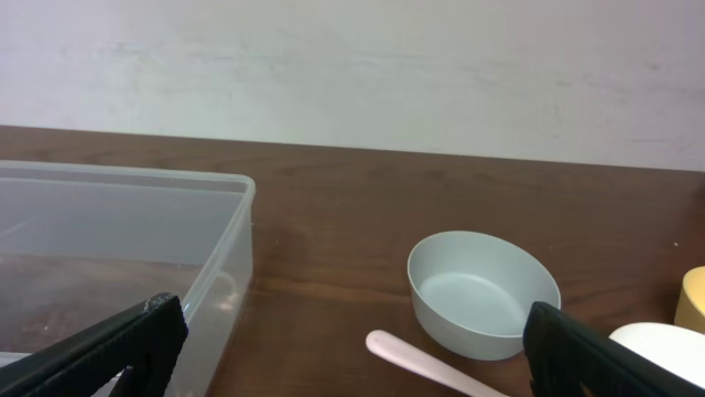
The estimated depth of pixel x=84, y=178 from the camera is 31.9 cm.
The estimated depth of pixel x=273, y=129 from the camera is 60.1 cm.
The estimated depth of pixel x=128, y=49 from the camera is 55.1 cm.
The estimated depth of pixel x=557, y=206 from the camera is 47.6 cm.
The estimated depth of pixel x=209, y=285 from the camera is 20.3 cm.
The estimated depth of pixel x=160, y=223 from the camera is 33.7 cm.
